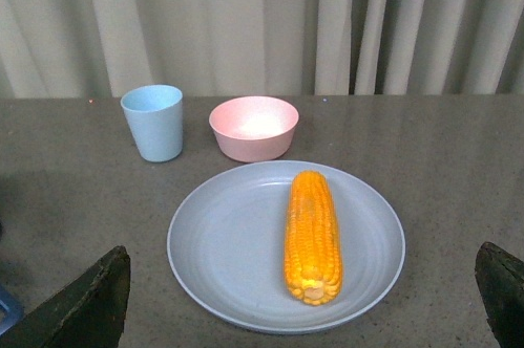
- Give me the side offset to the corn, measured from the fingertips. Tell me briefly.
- Estimate: 3.0 cm to the right.
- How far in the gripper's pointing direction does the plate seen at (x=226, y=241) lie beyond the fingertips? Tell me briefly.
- Around 24.6 cm to go.
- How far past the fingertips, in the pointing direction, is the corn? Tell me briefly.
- About 20.6 cm, forward only.
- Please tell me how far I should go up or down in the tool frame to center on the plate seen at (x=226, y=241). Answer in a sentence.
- It's 20.9 cm down.
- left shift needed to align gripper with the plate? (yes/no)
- Yes
